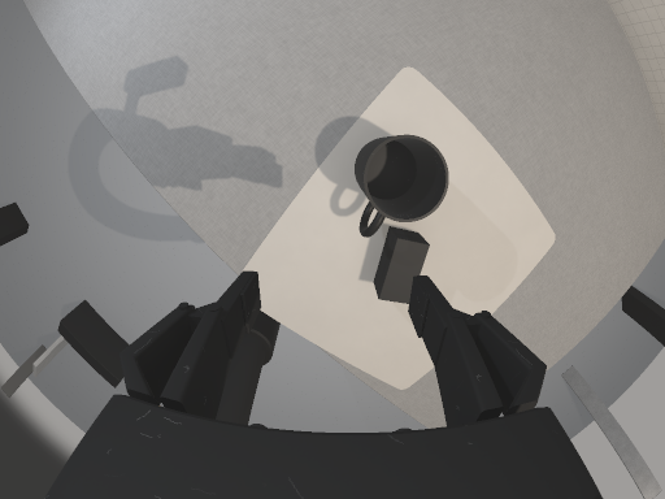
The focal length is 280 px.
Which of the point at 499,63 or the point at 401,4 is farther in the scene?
the point at 499,63

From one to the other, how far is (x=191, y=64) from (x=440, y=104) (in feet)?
1.10

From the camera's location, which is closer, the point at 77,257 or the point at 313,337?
the point at 313,337

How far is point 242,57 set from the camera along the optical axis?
288 millimetres

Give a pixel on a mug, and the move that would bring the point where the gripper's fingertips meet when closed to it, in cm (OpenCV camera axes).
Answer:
(400, 179), offset (8.6, -11.3, 19.0)

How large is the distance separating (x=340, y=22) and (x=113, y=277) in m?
1.67

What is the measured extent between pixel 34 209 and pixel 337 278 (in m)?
2.13

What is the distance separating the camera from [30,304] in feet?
4.53

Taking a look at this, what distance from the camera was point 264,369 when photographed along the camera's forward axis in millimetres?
1477

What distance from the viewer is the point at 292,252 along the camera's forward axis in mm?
384

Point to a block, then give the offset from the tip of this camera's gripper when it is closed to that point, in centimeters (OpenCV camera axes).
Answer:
(399, 264), offset (8.0, -0.6, 18.1)

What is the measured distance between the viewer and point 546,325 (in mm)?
447

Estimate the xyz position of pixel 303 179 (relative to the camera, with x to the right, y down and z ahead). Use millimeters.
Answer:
(-37, -88, 349)

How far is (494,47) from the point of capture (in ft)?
0.91

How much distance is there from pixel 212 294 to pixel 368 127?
1221 millimetres

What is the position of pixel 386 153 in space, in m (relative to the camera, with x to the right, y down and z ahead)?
(0.067, -0.119, 0.333)

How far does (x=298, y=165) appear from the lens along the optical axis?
34.2 centimetres

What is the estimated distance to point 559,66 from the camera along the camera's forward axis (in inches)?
10.81
